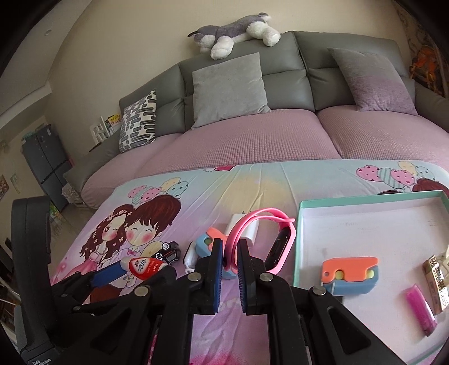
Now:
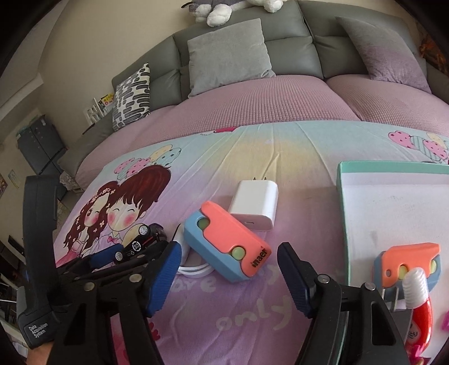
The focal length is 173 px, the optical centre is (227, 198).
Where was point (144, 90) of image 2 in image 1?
[150, 116]
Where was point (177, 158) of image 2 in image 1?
[185, 191]
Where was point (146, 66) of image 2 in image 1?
[153, 93]
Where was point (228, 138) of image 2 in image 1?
[226, 177]
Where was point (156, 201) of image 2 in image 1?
[170, 224]
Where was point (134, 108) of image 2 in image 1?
[141, 133]
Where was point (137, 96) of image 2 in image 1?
[144, 122]
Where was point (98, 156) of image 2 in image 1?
[106, 176]
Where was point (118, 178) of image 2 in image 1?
[132, 202]
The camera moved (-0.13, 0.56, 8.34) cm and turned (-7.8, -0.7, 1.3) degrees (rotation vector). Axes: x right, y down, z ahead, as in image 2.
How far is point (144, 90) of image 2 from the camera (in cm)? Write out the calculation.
In image 1: (150, 116)
Lens distortion: too large to triangulate
Depth by eye ≈ 82.2 cm
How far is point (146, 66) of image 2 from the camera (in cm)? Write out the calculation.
In image 1: (153, 93)
Lens distortion: too large to triangulate
Depth by eye ≈ 76.3 cm
